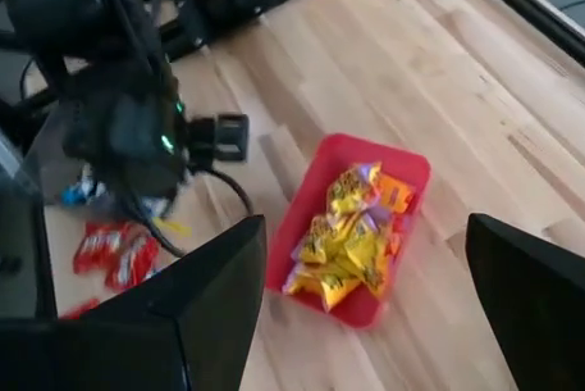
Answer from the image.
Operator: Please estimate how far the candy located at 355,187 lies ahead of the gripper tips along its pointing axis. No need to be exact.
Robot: about 321 millimeters
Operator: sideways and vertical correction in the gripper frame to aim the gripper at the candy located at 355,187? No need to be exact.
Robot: right by 13 millimeters; down by 133 millimeters
